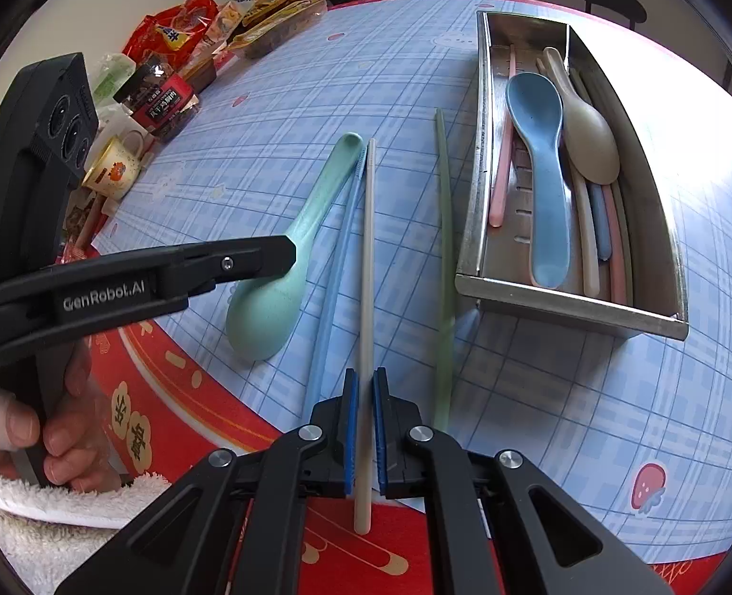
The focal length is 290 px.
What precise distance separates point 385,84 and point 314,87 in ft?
0.264

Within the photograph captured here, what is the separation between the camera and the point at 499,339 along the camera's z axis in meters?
0.118

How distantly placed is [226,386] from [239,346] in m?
0.037

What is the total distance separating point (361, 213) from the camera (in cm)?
16.2

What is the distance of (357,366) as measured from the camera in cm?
13.5

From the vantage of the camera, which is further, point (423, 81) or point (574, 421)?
point (423, 81)

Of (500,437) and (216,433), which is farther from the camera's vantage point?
(216,433)

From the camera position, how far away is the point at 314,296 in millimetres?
155

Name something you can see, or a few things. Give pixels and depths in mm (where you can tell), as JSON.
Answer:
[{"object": "steel tray", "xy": [569, 311], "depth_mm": 76}, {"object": "blue spoon", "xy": [541, 165], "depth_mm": 108}, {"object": "green chopstick", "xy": [444, 223], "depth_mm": 140}, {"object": "teal spoon", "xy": [270, 313], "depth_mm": 136}, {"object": "beige chopstick", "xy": [367, 251], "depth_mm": 151}, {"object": "cup", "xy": [113, 170]}]

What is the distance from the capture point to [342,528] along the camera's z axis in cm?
11.0

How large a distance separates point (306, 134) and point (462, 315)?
0.185 m

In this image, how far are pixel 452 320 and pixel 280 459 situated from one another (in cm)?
9.1

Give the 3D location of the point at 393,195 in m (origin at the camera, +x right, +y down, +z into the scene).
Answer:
(0.016, -0.058, 0.160)

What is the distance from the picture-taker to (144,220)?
27.1 centimetres

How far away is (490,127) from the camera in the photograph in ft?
0.354

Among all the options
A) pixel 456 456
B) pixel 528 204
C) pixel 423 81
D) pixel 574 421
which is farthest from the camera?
pixel 423 81

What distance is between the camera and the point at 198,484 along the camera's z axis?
0.053 m

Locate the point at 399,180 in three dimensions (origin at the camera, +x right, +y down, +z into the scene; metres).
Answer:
(0.020, -0.068, 0.162)
